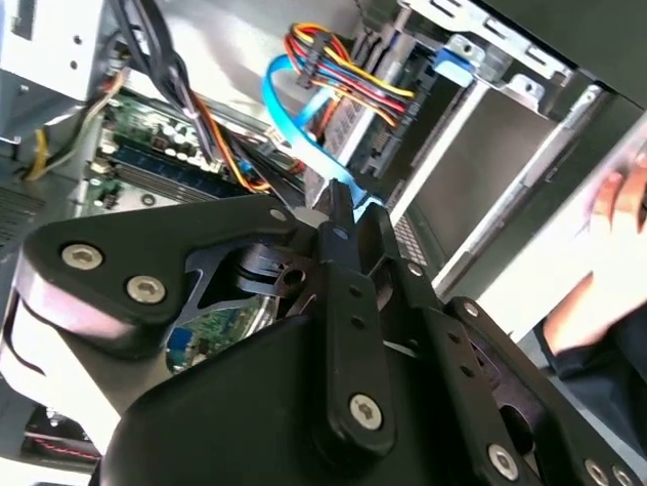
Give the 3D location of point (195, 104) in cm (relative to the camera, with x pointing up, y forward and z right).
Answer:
(8.9, 25.7, -8.2)

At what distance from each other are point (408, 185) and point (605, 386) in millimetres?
519

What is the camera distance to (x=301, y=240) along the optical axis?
11.8 cm

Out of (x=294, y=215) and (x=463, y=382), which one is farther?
(x=294, y=215)

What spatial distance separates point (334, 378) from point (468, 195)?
0.23 metres

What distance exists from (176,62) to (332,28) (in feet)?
0.40

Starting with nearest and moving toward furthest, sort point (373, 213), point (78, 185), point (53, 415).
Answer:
point (373, 213) < point (53, 415) < point (78, 185)

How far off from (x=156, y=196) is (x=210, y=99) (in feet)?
0.32

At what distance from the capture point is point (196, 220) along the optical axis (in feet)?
0.30

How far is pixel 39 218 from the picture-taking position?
0.30 m

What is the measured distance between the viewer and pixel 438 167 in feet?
1.04

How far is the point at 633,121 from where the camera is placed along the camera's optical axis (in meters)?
0.18

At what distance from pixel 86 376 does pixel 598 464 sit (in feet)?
0.32

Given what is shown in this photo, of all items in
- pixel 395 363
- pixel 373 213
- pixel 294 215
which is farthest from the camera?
pixel 373 213

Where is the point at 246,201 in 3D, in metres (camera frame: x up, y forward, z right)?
(0.011, 0.110, -0.021)

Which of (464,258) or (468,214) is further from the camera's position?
(468,214)

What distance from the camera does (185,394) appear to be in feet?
0.20

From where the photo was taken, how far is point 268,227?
0.350 feet

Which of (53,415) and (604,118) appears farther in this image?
(53,415)

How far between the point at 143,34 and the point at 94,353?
0.588 ft

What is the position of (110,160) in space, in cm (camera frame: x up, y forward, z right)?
(6.4, 31.3, -16.6)

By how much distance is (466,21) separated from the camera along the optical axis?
0.506ft

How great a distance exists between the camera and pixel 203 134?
270 millimetres
